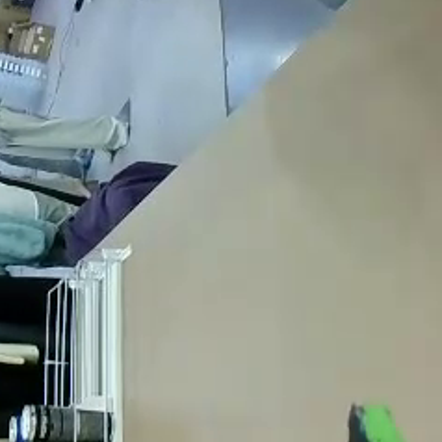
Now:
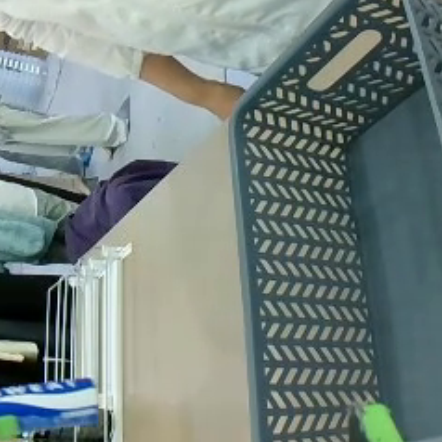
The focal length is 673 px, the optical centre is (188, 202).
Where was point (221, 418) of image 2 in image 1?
[222, 420]
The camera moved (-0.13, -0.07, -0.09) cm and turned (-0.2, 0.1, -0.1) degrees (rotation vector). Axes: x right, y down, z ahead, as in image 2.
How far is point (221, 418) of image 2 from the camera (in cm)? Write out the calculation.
Same point in image 1: (222, 420)
Lens distortion: too large to triangulate
Estimated depth: about 74.7 cm
